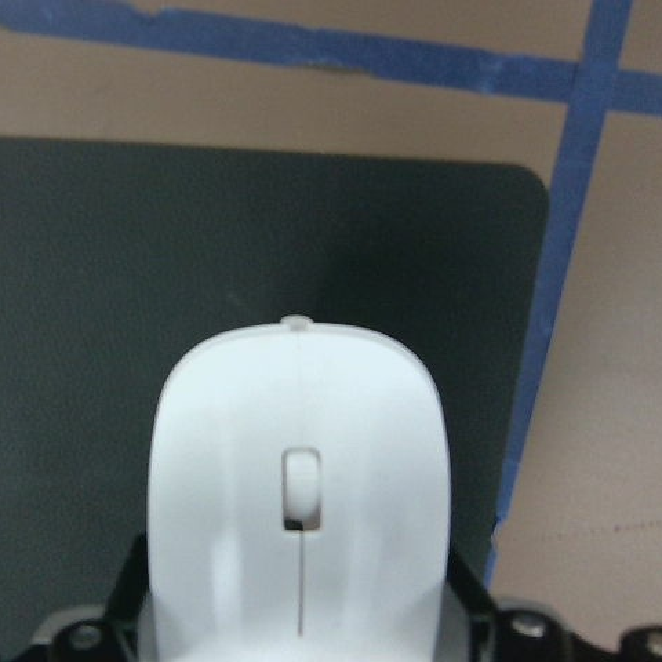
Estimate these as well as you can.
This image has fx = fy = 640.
| tool tip to the white mouse seen at (299,468) (mm) | 51 |
